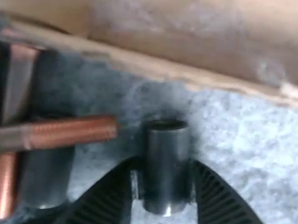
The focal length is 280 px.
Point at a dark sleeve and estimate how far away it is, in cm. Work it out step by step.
Position in the image: (165, 162)
Edges: (164, 119), (167, 216)
Size in the image = √((167 − 164)² + (216 − 119)²) = 97 px
Physical size ≈ 3.8 cm
Distance = focal length × physical size / size in the image = 280 × 3.8 / 97 = 11.0 cm
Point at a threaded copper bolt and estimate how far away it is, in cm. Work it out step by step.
Position in the image: (52, 133)
Edges: (42, 121), (45, 148)
Size in the image = √((45 − 42)² + (148 − 121)²) = 27 px
Physical size ≈ 1.0 cm
Distance = focal length × physical size / size in the image = 280 × 1.0 / 27 = 10.4 cm
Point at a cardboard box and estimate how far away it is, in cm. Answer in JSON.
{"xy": [219, 24], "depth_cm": 11.2}
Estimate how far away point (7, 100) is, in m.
0.106
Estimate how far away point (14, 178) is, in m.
0.110
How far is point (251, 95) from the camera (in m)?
0.119
